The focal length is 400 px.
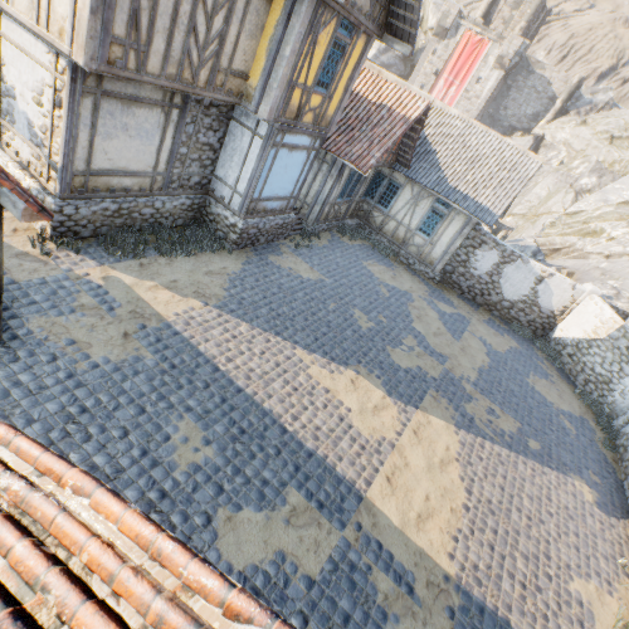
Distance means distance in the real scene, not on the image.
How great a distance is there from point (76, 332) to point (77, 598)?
7.32 meters

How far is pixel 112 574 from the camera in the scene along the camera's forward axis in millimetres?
1588

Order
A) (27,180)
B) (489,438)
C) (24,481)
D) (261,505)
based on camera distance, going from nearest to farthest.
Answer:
1. (24,481)
2. (261,505)
3. (27,180)
4. (489,438)

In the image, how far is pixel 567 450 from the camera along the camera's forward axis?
510 inches

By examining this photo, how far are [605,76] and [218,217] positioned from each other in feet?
275

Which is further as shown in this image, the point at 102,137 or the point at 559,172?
the point at 559,172

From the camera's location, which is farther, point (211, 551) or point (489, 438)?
point (489, 438)

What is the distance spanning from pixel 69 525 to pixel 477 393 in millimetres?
13242

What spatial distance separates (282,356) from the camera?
10.1 metres

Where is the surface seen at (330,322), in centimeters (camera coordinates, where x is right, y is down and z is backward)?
(44, 30, -1248)

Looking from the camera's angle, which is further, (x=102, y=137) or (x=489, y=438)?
(x=489, y=438)

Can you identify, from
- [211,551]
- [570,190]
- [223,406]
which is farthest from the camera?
[570,190]

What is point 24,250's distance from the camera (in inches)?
347

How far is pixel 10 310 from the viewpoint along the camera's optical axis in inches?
291

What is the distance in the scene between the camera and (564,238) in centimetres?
2905

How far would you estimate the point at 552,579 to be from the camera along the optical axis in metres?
8.36

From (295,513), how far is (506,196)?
16.8 metres

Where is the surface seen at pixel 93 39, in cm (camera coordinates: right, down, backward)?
(-401, -494, -738)

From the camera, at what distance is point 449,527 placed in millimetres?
8166

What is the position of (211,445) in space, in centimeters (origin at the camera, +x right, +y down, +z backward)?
(-188, 241, -709)

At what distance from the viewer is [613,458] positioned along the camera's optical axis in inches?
550

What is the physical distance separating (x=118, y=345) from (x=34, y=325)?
1524 mm

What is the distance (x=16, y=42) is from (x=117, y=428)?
27.6ft
